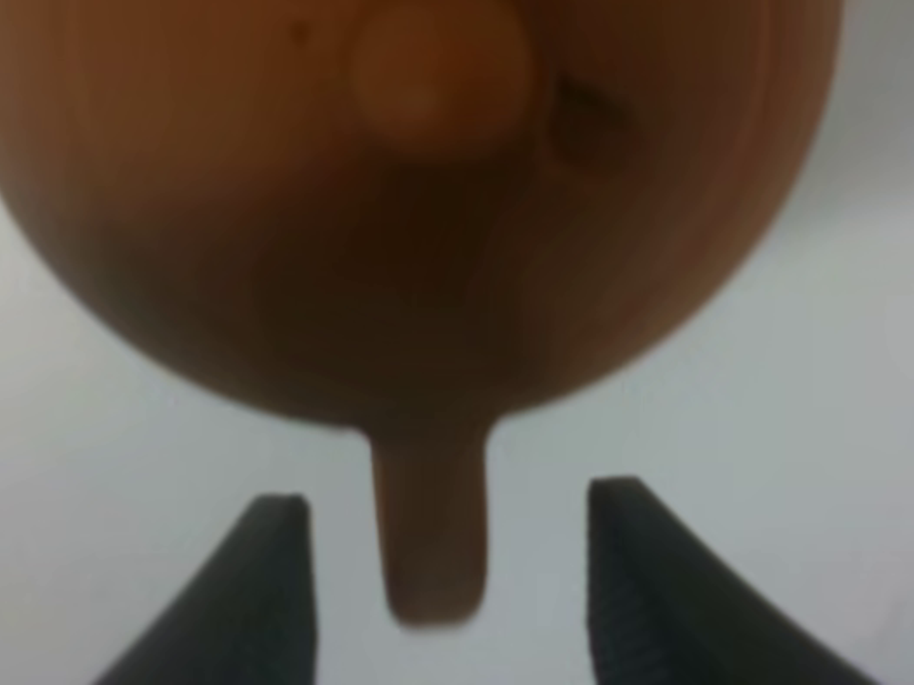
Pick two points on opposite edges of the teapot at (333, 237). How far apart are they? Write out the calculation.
Real size ≈ 10.7 cm
Edges: (30, 237), (760, 237)
Size in the image = 760 − 30 = 730 px
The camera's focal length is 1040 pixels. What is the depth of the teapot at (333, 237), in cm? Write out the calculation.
Distance from the camera = focal length × real size ÷ size in the image = 1040 × 10.7 ÷ 730 = 15.2 cm
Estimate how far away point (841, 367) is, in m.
0.163
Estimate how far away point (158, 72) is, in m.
0.143
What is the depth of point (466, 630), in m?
0.184
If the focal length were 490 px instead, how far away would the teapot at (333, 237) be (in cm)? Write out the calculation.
Distance from the camera = focal length × real size ÷ size in the image = 490 × 10.7 ÷ 730 = 7.2 cm
